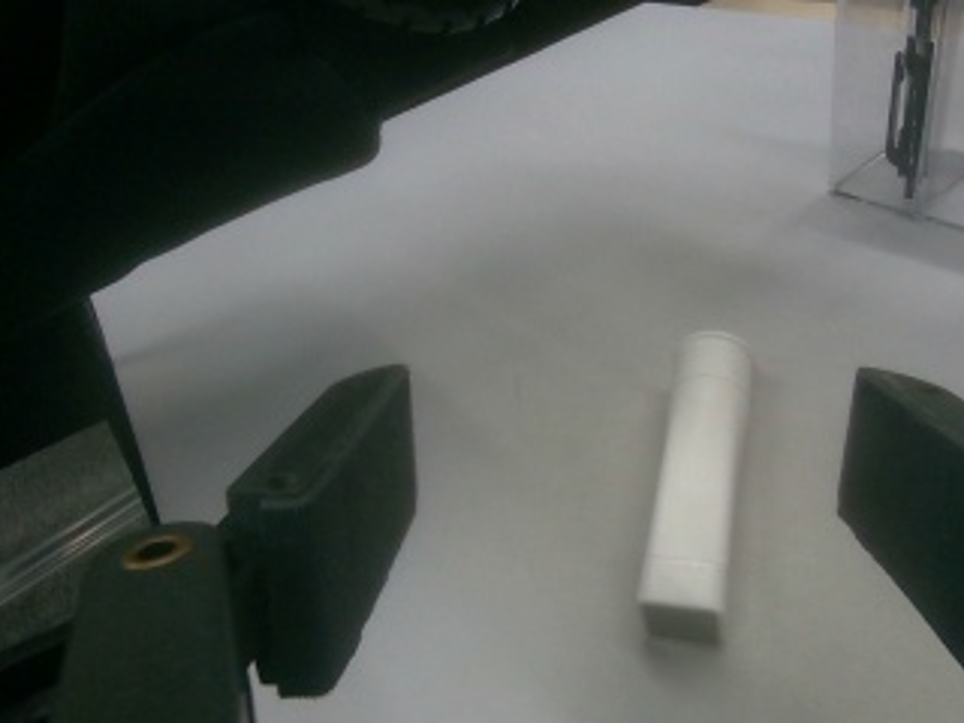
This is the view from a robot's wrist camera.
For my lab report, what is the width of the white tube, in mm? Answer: 18 millimetres
